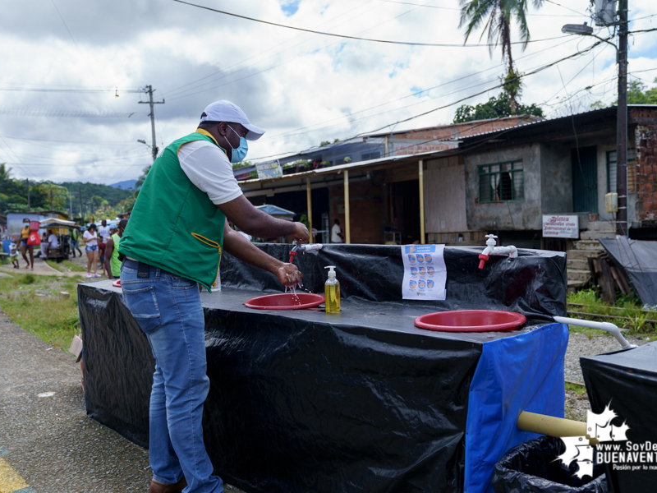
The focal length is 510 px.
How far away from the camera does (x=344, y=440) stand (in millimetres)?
2205

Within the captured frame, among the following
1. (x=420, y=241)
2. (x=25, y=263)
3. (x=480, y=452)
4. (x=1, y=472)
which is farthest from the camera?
(x=25, y=263)

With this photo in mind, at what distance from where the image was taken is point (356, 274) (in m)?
3.12

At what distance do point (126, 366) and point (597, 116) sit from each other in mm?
12217

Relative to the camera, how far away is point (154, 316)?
2310 mm

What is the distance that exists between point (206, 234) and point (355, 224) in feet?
54.5

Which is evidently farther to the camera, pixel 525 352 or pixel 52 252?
pixel 52 252

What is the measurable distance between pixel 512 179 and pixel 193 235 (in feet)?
43.8

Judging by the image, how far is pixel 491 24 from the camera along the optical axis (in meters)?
20.7

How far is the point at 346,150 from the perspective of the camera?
21370 millimetres

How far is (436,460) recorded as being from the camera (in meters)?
1.89

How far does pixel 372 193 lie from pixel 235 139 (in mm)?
16656

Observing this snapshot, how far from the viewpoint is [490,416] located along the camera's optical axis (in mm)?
1848

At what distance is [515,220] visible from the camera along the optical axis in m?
14.3

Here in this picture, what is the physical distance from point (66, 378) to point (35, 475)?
6.79ft

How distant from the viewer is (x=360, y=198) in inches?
739

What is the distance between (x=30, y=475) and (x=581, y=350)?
5852 millimetres

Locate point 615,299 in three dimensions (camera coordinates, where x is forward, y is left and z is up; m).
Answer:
(9.22, -5.25, -0.97)

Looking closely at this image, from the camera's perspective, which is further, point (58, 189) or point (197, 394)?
point (58, 189)

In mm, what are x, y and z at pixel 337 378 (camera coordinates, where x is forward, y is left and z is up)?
(2228, -42, -580)

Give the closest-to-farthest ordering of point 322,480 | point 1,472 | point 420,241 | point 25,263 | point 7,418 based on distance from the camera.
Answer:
point 322,480 < point 1,472 < point 7,418 < point 420,241 < point 25,263

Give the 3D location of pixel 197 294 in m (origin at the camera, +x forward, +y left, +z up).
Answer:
(2.46, 0.63, -0.23)
